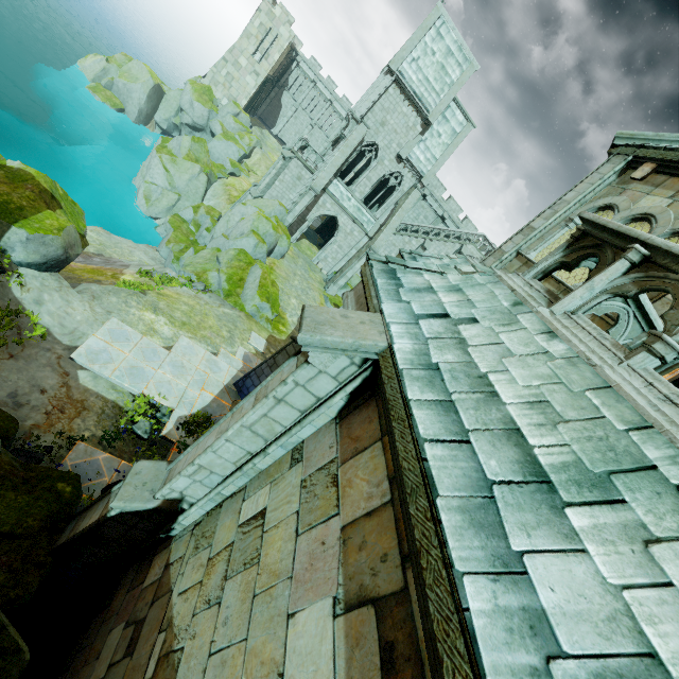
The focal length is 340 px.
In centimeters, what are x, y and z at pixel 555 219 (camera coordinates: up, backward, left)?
(297, -838, -533)

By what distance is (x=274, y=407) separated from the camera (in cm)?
432

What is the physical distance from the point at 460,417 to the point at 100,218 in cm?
3595

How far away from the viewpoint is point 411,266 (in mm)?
5348

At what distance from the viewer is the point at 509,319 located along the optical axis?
3848mm

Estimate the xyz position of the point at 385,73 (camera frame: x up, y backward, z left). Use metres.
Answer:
(20.72, -26.47, -3.60)

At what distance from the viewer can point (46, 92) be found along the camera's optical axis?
38.3 m

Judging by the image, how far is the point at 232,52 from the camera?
143ft

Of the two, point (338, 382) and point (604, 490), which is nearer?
point (604, 490)

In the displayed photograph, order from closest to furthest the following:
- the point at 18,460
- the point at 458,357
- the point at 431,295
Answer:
the point at 458,357 → the point at 431,295 → the point at 18,460

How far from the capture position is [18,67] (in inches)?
1935

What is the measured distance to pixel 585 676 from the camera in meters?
1.45

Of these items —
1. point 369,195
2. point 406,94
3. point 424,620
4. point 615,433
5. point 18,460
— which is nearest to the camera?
point 424,620

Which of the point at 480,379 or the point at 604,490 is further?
the point at 480,379

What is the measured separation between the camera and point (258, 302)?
19.2m

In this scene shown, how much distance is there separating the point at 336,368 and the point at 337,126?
66.5 metres

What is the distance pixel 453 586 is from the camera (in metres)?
1.81

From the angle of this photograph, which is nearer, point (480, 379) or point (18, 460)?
point (480, 379)

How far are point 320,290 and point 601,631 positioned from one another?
1164 inches

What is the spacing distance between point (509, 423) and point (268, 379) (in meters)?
3.03

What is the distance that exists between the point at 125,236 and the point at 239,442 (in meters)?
33.1

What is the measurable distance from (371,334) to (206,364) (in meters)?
11.4

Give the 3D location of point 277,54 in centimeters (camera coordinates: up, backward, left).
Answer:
(3676, -4381, 801)
